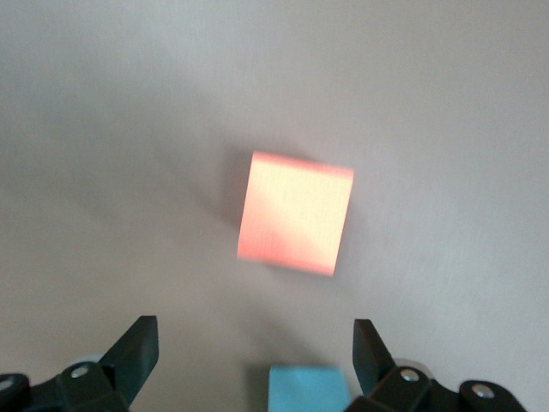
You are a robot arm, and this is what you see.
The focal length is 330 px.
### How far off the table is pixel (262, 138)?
Pixel (262, 138) is 0 millimetres above the table.

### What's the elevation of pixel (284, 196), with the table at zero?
Pixel (284, 196) is 62 millimetres above the table.

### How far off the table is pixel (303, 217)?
Relative to the table, the height of pixel (303, 217) is 62 millimetres.

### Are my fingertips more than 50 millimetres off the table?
Yes.

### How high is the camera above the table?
The camera is 251 millimetres above the table.

